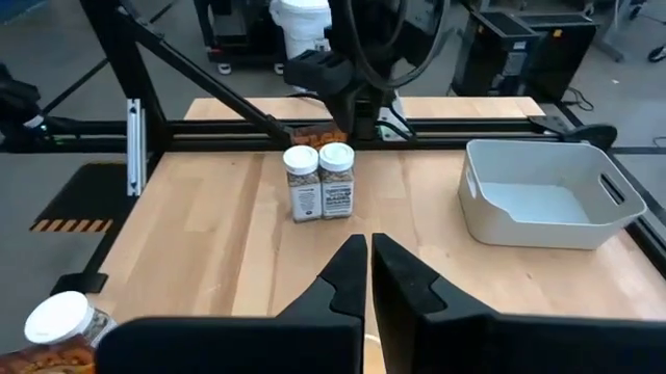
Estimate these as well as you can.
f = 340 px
Would at least one of these be false in the camera view: 'the white cap seen at (58, 320) is left of the gripper', 'the gripper is right of the white cap seen at (58, 320)'?
No
If the white-capped spice jar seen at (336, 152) started tipping sideways toward the white cap seen at (58, 320), which side of the white-capped spice jar, right or left as the camera sees it, would need a brace?
Left
Working up from the photo's lower edge, would the white-capped spice jar be met sooner than the white cap seen at (58, 320)?
No
Dragging both straight at the camera, does the white cap seen at (58, 320) reach it before the white-capped spice jar?
Yes
